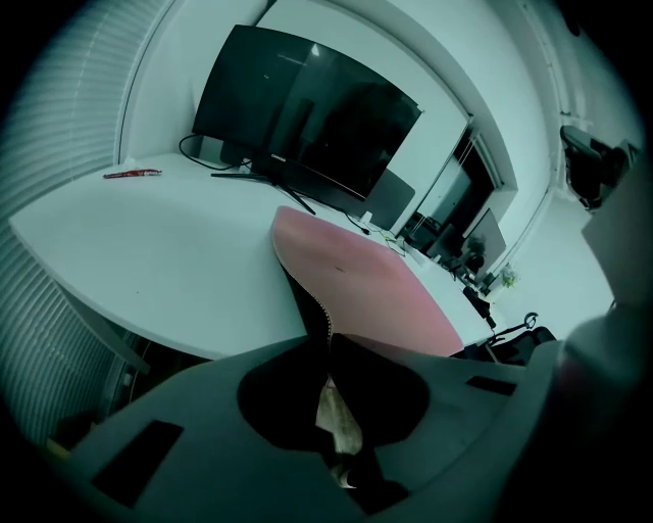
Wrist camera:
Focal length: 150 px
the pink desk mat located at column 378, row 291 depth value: 27.4cm
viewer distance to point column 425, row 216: 117.0cm
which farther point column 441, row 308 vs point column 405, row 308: Point column 441, row 308
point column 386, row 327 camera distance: 19.5cm
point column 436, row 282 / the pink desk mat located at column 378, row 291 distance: 47.7cm
